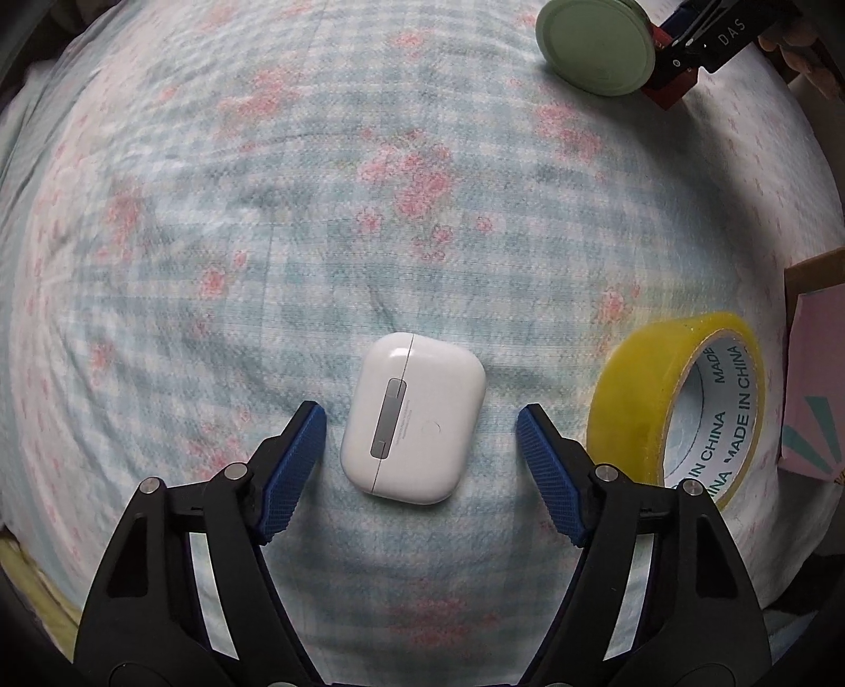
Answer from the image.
Input: Tell me which of the white earbud case @ [413, 418] and the yellow tape roll @ [678, 409] sits nearer to the lens.
Output: the white earbud case
Input: Check whether the width of the white earbud case @ [413, 418] is under 6 cm. True or false?
Output: True
